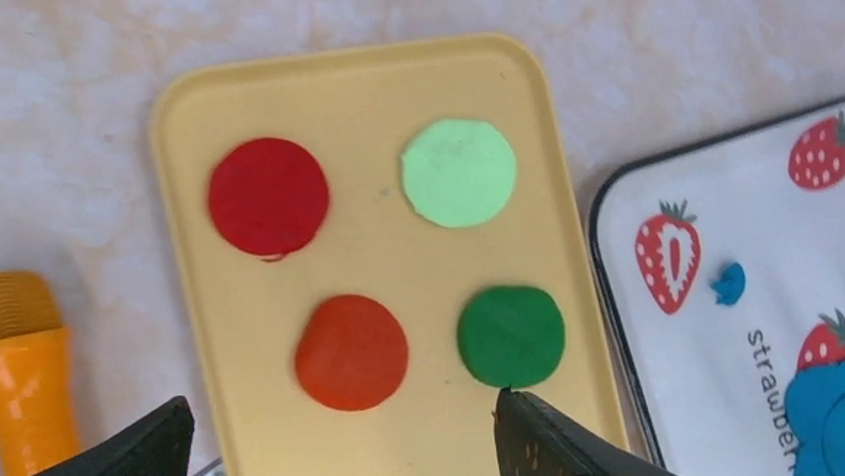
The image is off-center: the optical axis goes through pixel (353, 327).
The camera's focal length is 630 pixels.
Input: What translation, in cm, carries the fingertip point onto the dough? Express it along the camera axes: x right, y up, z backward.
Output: [31.2, -5.6, -25.0]
